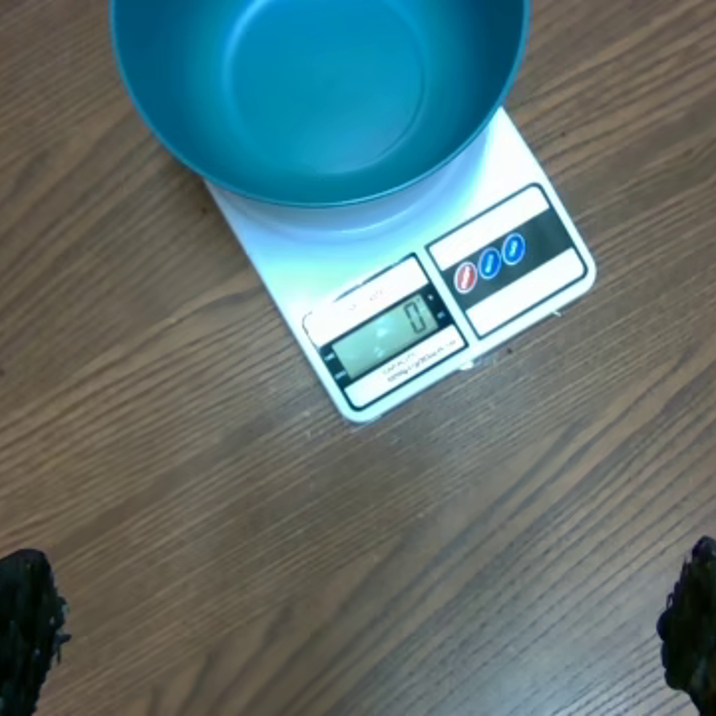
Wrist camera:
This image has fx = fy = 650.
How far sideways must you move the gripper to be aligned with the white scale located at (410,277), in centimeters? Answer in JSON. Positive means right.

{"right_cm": 1.8}

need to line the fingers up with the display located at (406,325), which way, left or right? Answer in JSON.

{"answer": "right"}

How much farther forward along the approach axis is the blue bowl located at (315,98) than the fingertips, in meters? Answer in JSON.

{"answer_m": 0.274}

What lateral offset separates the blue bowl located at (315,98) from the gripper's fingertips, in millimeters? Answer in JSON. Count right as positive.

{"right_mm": -30}

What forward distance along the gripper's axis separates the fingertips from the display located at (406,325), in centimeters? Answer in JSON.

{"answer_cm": 23.3}

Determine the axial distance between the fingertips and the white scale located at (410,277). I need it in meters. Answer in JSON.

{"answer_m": 0.243}

